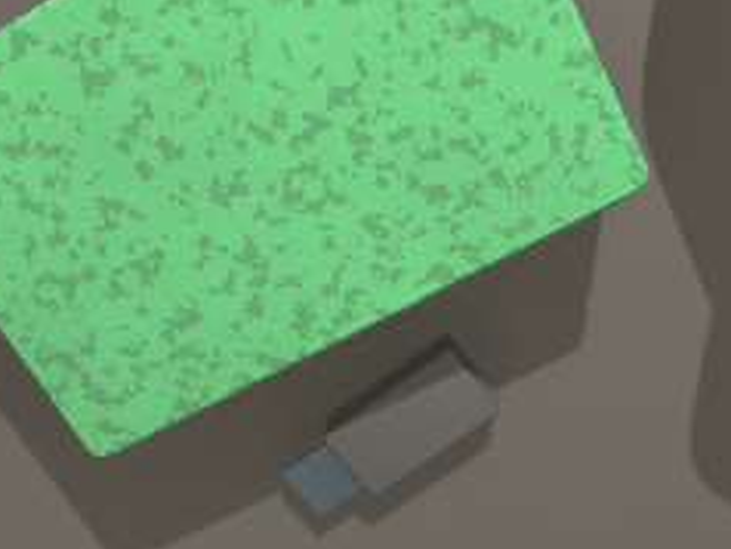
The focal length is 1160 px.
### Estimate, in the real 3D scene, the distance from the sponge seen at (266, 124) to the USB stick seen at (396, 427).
6.7 centimeters

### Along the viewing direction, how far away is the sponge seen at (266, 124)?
17.7 centimeters

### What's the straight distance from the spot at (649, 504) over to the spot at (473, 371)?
4.9 centimeters

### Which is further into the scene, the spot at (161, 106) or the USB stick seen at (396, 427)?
the USB stick seen at (396, 427)

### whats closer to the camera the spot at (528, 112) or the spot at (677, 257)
the spot at (528, 112)

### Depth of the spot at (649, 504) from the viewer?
23.2 centimeters

